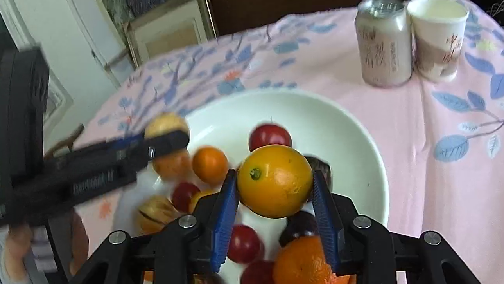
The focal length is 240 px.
Distance of the large yellow fruit at pixel x=275, y=178 from the lens? A rough figure will do.
Answer: The depth is 11 centimetres.
How wide is the large yellow fruit at pixel x=275, y=178, for grasping purposes? A rough figure will do.
Answer: My estimate is 4 centimetres.
Depth reading at the paper cup at pixel x=438, y=18? A rough figure will do.
Answer: 18 centimetres, roughly.
The drink can at pixel x=382, y=22 — depth? A rough figure will do.
Answer: 21 centimetres or so.
What's the 3D distance the drink can at pixel x=382, y=22 to the large yellow fruit at pixel x=275, y=178? A rough figure will do.
Answer: About 19 centimetres.
